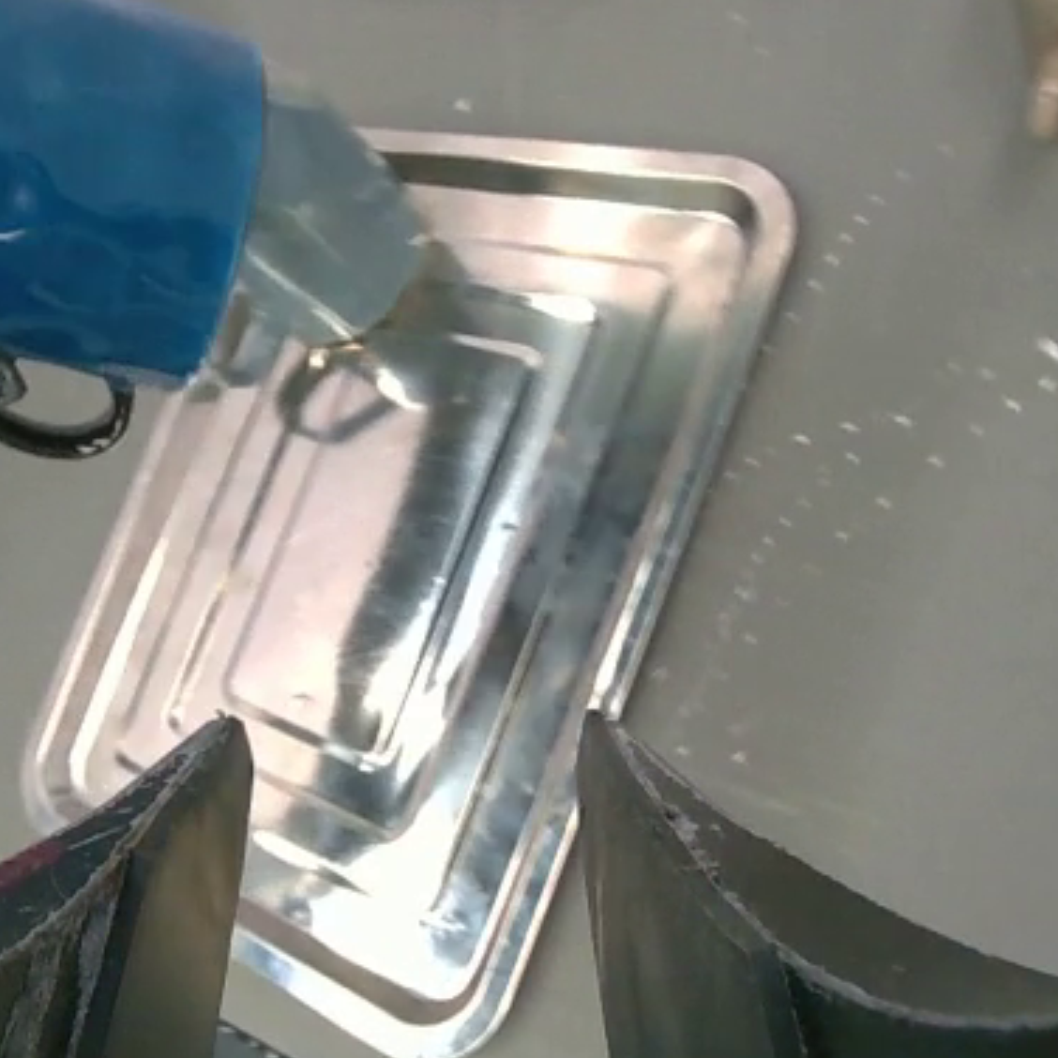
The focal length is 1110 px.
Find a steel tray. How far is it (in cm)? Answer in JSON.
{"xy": [395, 552], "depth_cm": 44.8}
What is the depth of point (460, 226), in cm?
47.4
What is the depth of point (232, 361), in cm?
51.4
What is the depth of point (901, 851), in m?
0.335
